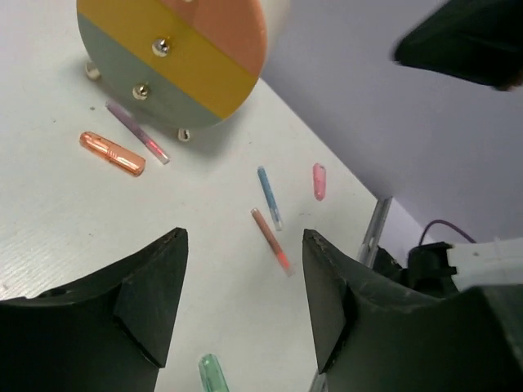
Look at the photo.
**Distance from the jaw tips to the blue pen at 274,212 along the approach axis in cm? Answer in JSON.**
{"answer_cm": 24.5}

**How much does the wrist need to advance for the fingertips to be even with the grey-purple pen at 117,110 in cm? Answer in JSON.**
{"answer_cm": 30.8}

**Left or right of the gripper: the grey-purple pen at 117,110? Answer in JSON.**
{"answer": "left"}

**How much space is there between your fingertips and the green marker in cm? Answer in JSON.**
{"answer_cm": 28.3}

